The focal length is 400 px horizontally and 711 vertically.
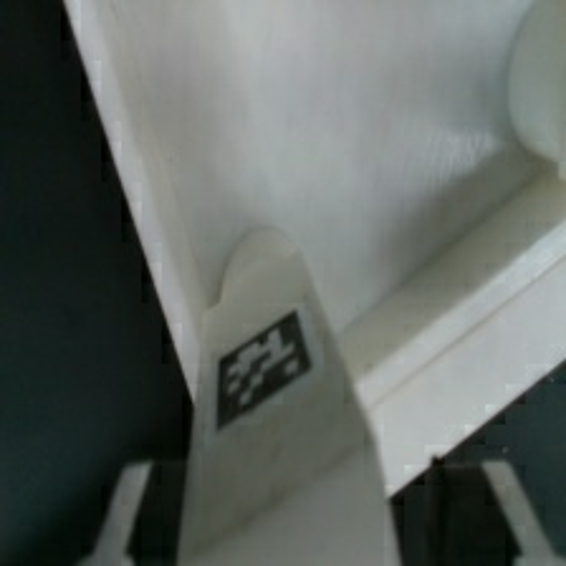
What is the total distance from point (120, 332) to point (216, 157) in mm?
52

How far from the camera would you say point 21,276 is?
14.1cm

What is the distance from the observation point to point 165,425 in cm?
15.7

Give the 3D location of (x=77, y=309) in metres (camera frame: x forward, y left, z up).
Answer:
(0.145, 0.076, -0.006)

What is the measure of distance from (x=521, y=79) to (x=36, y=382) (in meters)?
0.185

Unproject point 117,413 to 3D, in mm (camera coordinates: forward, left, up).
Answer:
(154, 65, -29)

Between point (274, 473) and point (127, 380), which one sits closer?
point (274, 473)

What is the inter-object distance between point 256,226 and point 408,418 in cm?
6.5

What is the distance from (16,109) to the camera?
5.20 inches

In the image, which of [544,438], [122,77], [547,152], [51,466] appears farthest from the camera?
[544,438]

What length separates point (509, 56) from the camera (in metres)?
0.144

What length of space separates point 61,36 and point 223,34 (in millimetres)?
52

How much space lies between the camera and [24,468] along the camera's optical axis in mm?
153

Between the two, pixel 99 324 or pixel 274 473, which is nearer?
pixel 274 473

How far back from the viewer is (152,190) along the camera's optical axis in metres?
0.114

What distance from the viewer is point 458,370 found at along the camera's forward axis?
13.3cm

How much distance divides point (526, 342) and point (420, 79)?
6.2cm

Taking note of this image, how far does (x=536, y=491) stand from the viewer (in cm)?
18.1

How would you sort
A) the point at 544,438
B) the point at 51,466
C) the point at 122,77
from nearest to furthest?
the point at 122,77, the point at 51,466, the point at 544,438

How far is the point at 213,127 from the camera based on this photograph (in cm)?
13.8

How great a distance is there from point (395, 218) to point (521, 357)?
0.050m

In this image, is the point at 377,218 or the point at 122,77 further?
the point at 377,218

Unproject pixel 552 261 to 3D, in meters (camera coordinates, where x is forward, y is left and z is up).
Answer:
(0.131, -0.087, 0.003)
